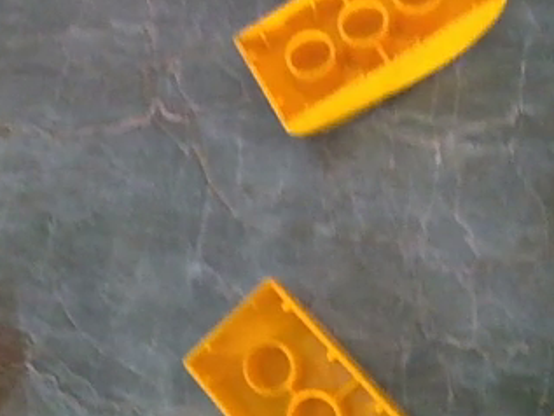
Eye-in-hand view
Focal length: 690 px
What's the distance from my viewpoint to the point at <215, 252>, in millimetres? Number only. 202
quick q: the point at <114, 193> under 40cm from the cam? Yes
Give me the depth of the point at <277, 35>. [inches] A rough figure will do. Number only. 7
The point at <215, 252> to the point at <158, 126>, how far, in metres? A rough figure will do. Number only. 0.05
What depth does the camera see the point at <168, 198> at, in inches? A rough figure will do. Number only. 8
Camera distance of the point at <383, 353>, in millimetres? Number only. 186
